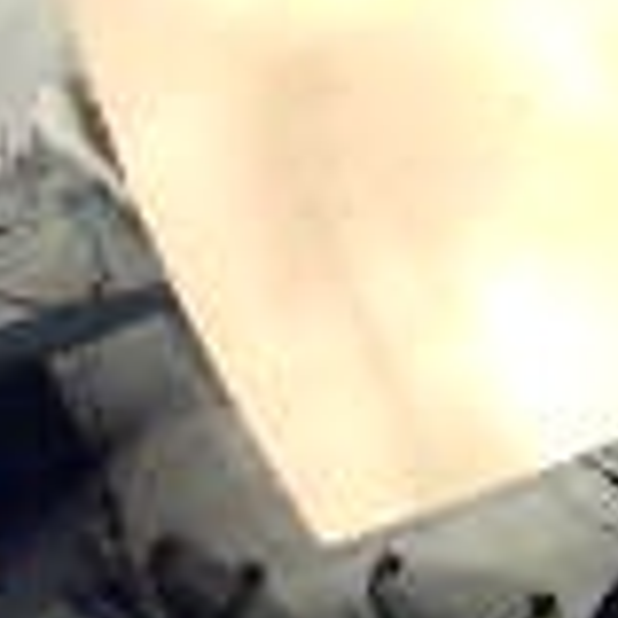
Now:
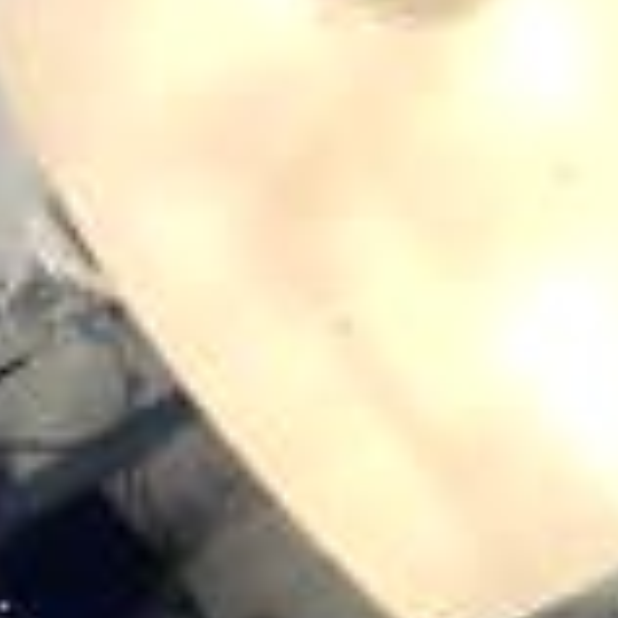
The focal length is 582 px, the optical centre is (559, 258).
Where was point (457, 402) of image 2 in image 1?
[391, 297]
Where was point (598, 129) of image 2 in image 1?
[561, 75]
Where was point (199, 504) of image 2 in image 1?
[142, 401]
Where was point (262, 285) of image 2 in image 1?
[244, 162]
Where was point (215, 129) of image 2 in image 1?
[235, 17]
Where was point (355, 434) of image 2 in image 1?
[296, 312]
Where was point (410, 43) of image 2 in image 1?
out of view
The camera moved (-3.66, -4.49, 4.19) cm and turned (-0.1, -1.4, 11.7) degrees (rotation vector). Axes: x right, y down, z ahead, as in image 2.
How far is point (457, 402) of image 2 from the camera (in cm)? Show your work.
Match in image 1: (391, 297)
Lens distortion: small
Corrected for the turn = (391, 297) rotated by (0.1, 1.4, -11.7) degrees = (417, 327)
Shift in y = 327 - 402 = -75 px
Pixels from centre = 327 - 258 = 69 px
Depth = (focal length × move down - pixels from centre × move ahead) / shift = (582 × (-4.49) - 69 × 4.19) / (-75) = (-2613.18 - 289.11) / (-75) = -2902.29 / (-75) = 38.7 cm
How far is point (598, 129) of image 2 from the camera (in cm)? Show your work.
Match in image 1: (561, 75)
Lens distortion: small
Corrected for the turn = (561, 75) rotated by (0.1, 1.4, -11.7) degrees = (538, 76)
Shift in x = 538 - 598 = -60 px
Pixels from centre = 538 - 559 = -21 px
Depth = (focal length × move right - pixels from centre × move ahead) / shift = (582 × (-3.66) - (-21) × 4.19) / (-60) = (-2130.12 - (-87.99)) / (-60) = -2042.13 / (-60) = 34.0 cm
